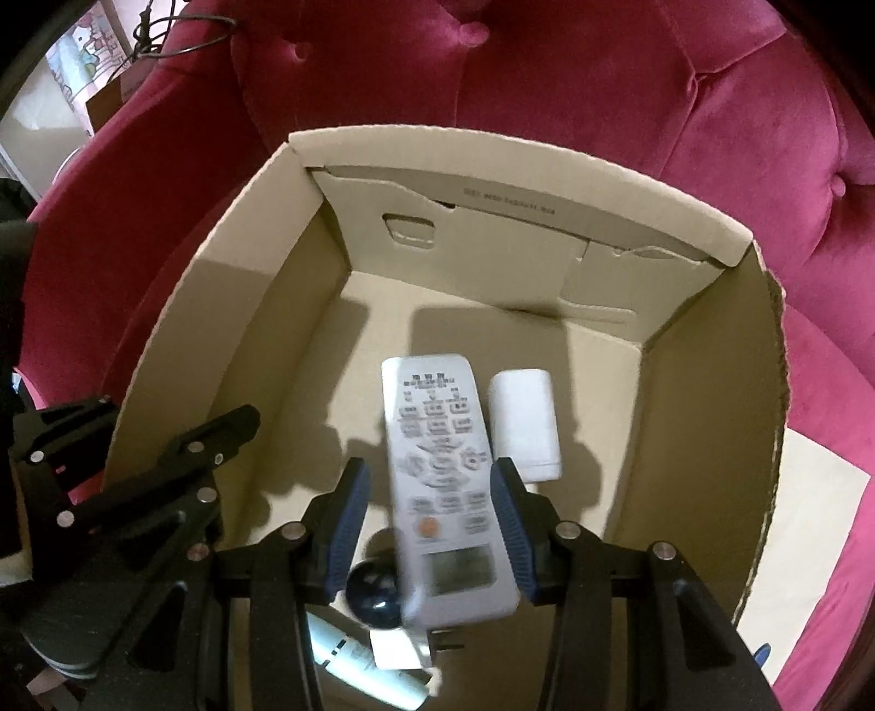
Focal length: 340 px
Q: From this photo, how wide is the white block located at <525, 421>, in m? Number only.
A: 0.03
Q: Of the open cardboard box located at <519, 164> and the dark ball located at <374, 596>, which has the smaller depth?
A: open cardboard box
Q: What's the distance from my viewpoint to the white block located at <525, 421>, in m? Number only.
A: 0.14
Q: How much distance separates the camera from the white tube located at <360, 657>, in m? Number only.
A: 0.13
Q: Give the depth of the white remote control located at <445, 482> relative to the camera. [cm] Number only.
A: 14
